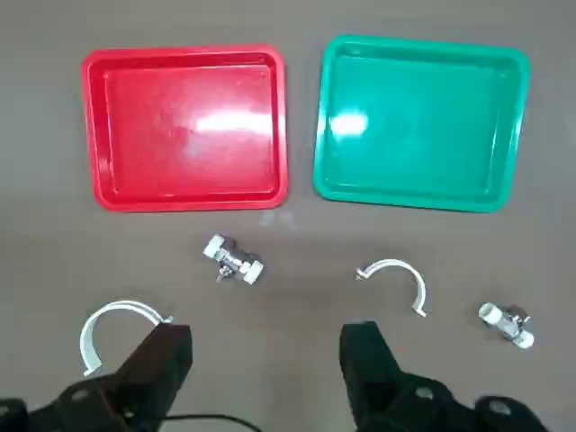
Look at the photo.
**How long would a straight line from the point at x=498, y=94 to the point at x=174, y=180 be? (Unit: cm) Digits only.**
57.3

**Work out how far the point at x=345, y=224 is from the camera's viewpoint. (Unit: cm) Digits only.**
61.9

**Would you say the point at x=255, y=349 lies more than 100 centimetres from where the camera is? Yes or no?**
No.

**What's the distance to the point at x=4, y=233 from the camera position? (Unit: cm) Digits only.**
62.8

**How far away does the point at x=498, y=94 sit from the point where this was shot? (Unit: cm) Digits only.**
58.1

**From the camera, how far is the point at x=328, y=379? (Unit: cm) Digits only.**
66.2

**Could you estimate how far the point at x=228, y=263 is from the camera? (Unit: cm) Digits only.**
59.1

**Has the point at x=174, y=180 got more than 40 centimetres of space between it and the camera? Yes or no?**
Yes.

